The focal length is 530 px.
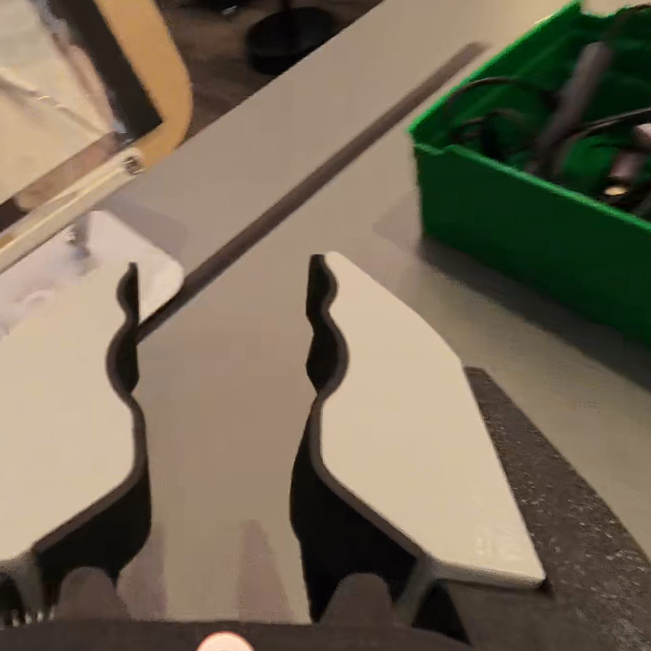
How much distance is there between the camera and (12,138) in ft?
0.914

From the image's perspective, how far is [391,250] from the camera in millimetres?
449

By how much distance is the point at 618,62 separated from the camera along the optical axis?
1.517ft

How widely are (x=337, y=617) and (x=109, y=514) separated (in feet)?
0.098

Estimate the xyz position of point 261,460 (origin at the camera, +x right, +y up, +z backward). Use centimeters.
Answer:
(-4.7, -8.6, -35.0)

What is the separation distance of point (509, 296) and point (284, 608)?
0.849 ft

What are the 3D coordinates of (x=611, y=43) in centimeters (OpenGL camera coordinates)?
(21.7, 22.6, -45.6)

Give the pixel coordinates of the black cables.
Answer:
(570,116)

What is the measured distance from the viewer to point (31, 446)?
70 millimetres

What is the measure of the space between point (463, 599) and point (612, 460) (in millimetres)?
315

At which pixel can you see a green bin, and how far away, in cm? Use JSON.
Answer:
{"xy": [625, 266], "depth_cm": 33.9}

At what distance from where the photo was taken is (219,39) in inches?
86.11

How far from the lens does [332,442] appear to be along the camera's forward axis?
3.14 inches

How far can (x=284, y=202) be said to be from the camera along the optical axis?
1.626 feet

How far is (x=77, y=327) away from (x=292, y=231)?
0.386 meters

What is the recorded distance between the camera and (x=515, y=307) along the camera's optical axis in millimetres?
409
